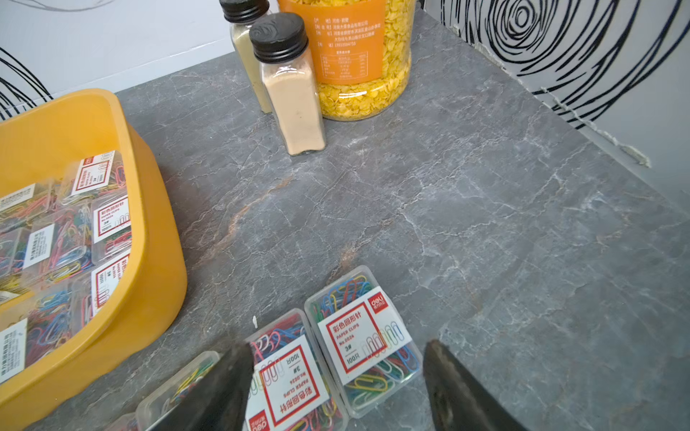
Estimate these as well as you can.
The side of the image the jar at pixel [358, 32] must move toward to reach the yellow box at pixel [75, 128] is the left.
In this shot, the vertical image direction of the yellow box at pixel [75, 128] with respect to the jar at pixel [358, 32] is down.
